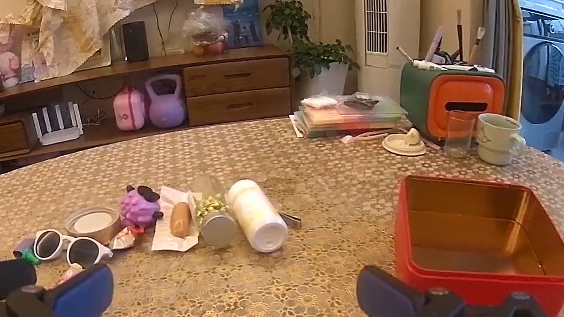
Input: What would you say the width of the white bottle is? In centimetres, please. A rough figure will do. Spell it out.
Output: four centimetres
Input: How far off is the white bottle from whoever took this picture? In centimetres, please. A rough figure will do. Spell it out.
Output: forty-one centimetres
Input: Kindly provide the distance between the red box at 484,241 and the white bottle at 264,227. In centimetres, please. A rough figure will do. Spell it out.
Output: twenty-eight centimetres
